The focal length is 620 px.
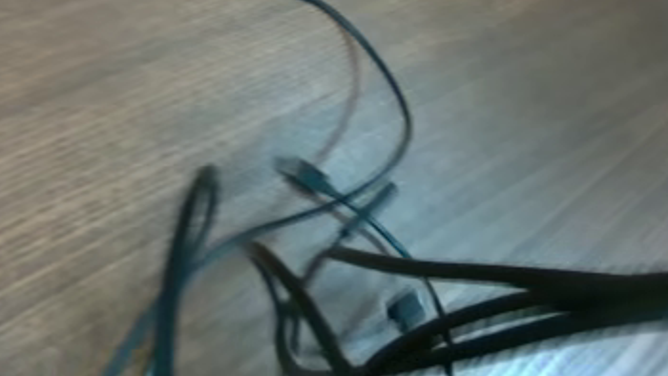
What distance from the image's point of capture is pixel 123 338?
0.24 m

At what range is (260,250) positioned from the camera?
0.28 m

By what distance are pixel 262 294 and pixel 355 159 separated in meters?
0.09

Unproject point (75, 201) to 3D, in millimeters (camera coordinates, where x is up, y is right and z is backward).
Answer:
(-5, -102, -237)

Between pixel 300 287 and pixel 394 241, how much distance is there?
60 mm

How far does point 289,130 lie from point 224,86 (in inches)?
1.46

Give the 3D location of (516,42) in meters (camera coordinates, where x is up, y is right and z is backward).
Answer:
(0.092, 0.114, -0.401)

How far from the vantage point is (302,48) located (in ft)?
1.02

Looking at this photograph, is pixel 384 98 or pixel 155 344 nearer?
pixel 155 344

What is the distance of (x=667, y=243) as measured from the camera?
0.45 m

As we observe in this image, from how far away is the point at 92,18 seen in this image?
0.26 meters

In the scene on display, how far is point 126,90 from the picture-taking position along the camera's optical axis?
257mm

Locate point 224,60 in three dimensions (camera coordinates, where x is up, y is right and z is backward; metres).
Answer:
(0.059, -0.051, -0.286)

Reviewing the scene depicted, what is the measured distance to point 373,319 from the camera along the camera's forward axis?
0.30m

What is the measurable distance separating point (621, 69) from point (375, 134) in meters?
0.24

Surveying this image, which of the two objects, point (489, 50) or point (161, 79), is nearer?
point (161, 79)

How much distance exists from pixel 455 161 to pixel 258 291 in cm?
14.2

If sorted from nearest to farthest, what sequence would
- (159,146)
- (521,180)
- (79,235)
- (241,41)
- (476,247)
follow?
(79,235), (159,146), (241,41), (476,247), (521,180)

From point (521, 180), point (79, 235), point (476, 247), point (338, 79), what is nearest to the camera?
point (79, 235)

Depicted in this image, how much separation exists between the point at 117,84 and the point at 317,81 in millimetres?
100

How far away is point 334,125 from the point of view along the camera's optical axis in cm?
31.3

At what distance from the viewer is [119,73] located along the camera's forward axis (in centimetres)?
25.7

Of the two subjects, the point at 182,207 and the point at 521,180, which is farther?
the point at 521,180
